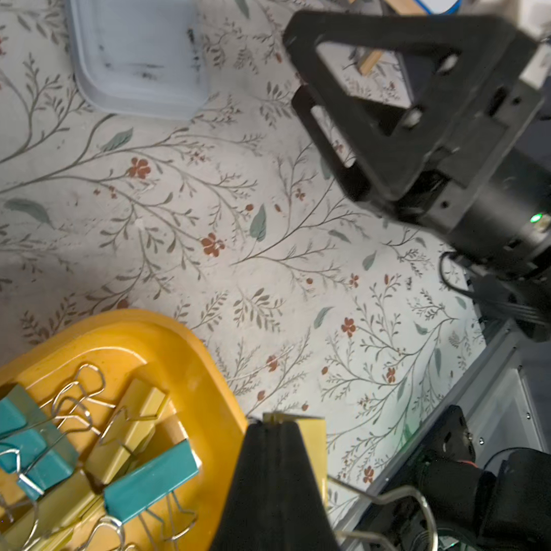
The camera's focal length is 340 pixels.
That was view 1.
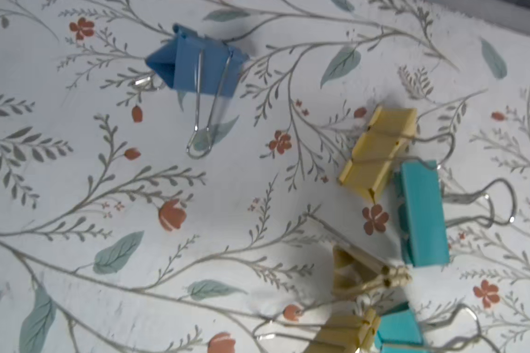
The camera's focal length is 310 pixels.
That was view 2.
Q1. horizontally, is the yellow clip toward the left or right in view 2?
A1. right

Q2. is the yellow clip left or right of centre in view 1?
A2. left

